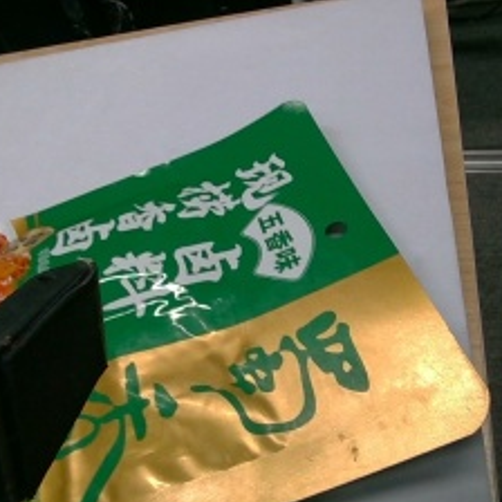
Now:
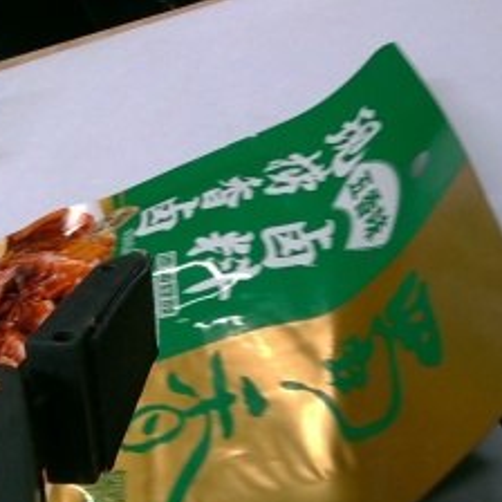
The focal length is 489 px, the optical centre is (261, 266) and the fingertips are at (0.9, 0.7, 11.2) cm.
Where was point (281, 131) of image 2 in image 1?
[192, 160]
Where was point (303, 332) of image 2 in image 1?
[211, 342]
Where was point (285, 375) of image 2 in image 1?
[195, 380]
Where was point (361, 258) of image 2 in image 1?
[271, 285]
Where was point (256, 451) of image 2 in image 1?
[168, 449]
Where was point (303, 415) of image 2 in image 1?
[211, 414]
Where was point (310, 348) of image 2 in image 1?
[218, 356]
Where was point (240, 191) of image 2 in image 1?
[155, 215]
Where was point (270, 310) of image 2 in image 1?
[181, 323]
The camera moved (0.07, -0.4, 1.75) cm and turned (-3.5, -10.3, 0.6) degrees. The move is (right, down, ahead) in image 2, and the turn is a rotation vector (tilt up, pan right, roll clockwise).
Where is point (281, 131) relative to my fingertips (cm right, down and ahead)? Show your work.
Same point in image 1: (192, 160)
Lens distortion: small
With the camera's turn undone = (192, 160) rotated by (3.5, 10.3, -0.6) degrees = (279, 130)
Parallax in x = 279 - 281 = -2 px, too small to triangulate
Depth ≈ 19.9 cm
Right of the camera = (x - centre x) * depth / focal length = (281 - 261) * 19.9 / 489 = 0.8 cm
Down from the camera = (y - centre y) * depth / focal length = (131 - 266) * 19.9 / 489 = -5.5 cm
Offset = (right, down, depth) - fingertips = (0.8, -5.5, 19.9) - (0.9, 0.7, 11.2) = (-0.1, -6.2, 8.7) cm
Between the fingers? no
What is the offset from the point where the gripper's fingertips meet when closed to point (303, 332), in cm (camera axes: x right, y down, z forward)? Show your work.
Same point in image 1: (211, 342)
Lens distortion: small
With the camera's turn undone = (211, 342) rotated by (3.5, 10.3, -0.6) degrees = (300, 312)
Parallax in y = 312 - 332 = -20 px
Pixels from centre = 312 - 266 = 46 px
Depth = (focal length * move down - pixels from centre * move ahead) / parallax = (489 * (-0.4) - 46 * 1.75) / (-20) = (-195.6 - 80.5) / (-20) = -276.1 / (-20) = 13.8 cm
Right of the camera = (x - centre x) * depth / focal length = (303 - 261) * 13.8 / 489 = 1.2 cm
Down from the camera = (y - centre y) * depth / focal length = (332 - 266) * 13.8 / 489 = 1.9 cm
Offset = (right, down, depth) - fingertips = (1.2, 1.9, 13.8) - (0.9, 0.7, 11.2) = (0.3, 1.2, 2.6) cm
Between the fingers? no
